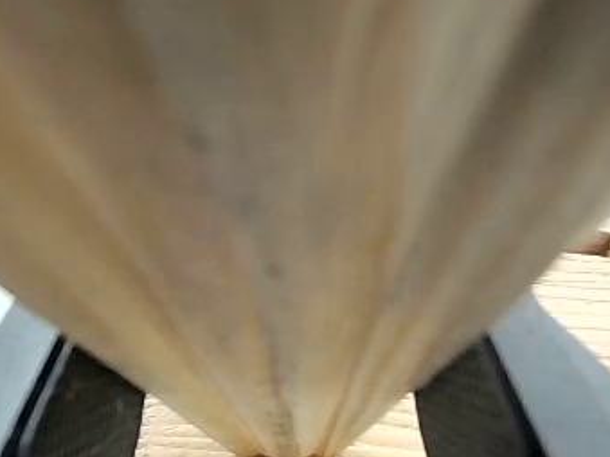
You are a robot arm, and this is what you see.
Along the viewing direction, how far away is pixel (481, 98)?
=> 1.6 inches
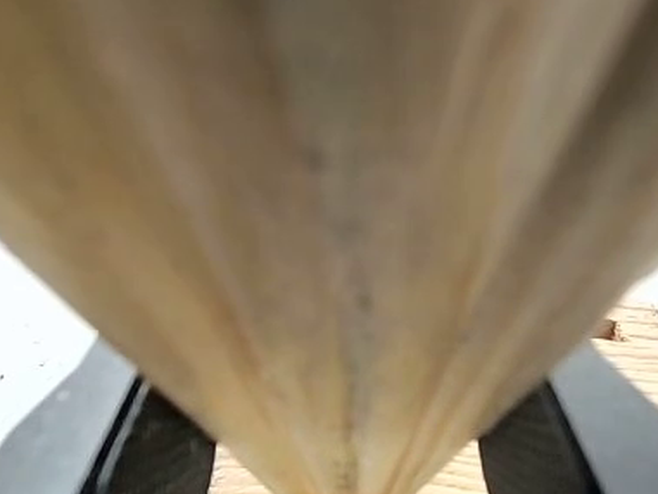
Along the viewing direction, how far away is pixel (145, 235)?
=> 2.0 inches
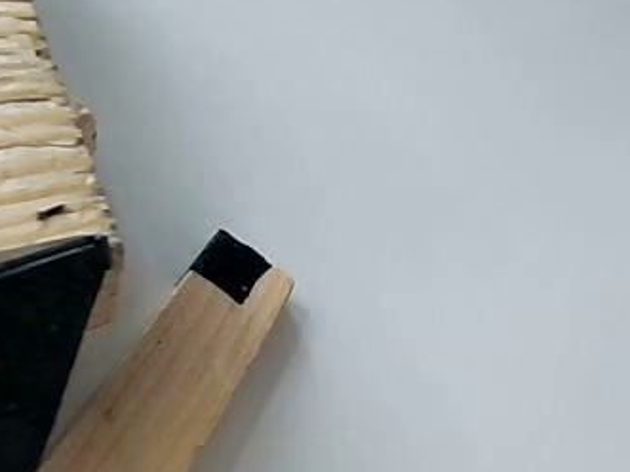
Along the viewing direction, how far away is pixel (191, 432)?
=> 4.6 inches
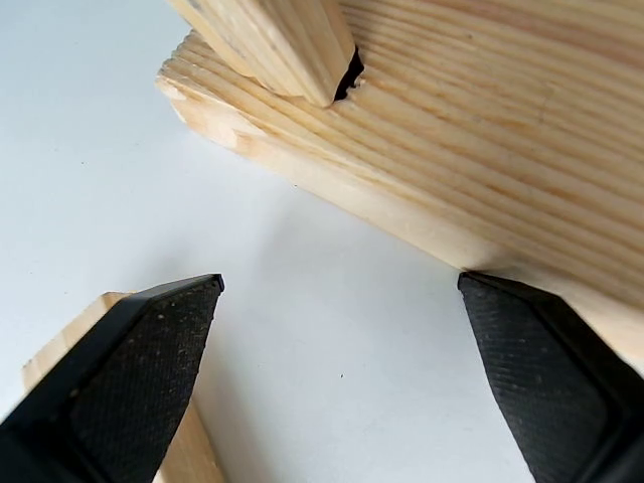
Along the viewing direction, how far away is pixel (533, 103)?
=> 3.4 inches
